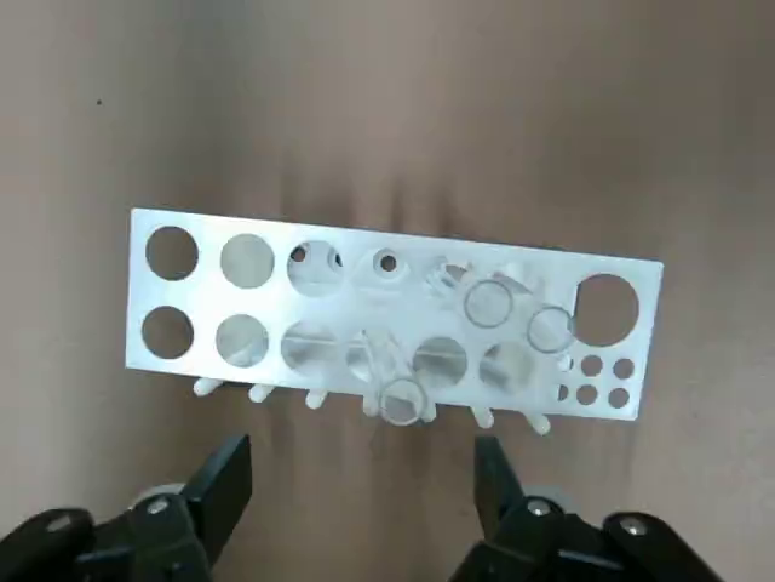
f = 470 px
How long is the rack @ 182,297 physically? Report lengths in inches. Roughly 8.7 inches.
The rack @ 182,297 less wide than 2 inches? Nope.
